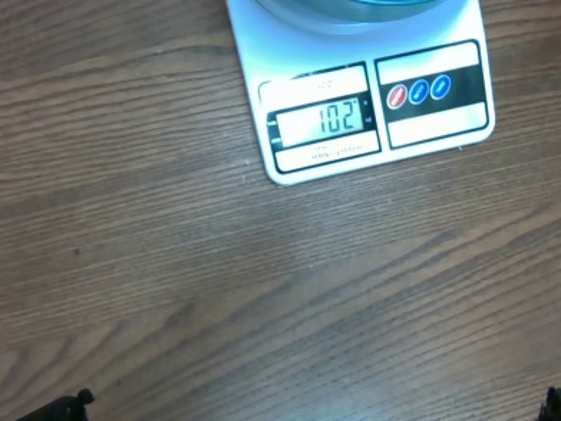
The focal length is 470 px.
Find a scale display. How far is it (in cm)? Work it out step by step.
Position in the image: (333, 119)
Opposite edges: (280, 131), (360, 113)
Apparent size = sqrt((360 - 280)**2 + (131 - 113)**2) = 82 px
Real size ~ 5.1 cm
Depth = focal length * real size / apparent size = 470 * 5.1 / 82 = 29.2 cm
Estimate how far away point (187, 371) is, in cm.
31.4
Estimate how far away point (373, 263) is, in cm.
32.0
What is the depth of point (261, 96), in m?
0.284
